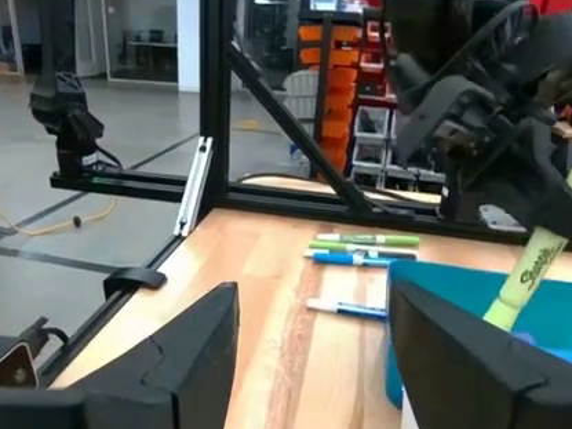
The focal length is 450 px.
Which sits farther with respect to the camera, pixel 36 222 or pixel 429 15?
pixel 36 222

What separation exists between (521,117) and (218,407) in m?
0.271

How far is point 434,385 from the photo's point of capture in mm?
83

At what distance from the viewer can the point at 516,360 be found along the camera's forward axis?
6.7 centimetres

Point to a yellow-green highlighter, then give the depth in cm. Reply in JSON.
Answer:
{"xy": [534, 262], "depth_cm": 27.6}

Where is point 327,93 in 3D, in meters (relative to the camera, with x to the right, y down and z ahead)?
(0.235, -0.700, 2.610)

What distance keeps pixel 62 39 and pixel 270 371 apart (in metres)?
0.581

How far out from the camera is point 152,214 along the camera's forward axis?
269.1 centimetres

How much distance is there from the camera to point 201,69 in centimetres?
60.5

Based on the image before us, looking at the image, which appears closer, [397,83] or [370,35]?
[397,83]

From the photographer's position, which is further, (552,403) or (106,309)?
(106,309)

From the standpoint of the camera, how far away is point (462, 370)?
7.3 centimetres

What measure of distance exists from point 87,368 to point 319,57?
251.8cm

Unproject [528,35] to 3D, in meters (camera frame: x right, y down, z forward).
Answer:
(0.158, -0.117, 0.299)

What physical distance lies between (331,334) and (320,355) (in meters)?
0.032

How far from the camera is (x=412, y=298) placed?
94 mm

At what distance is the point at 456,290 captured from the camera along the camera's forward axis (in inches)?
15.68

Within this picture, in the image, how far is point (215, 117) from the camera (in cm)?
62.3
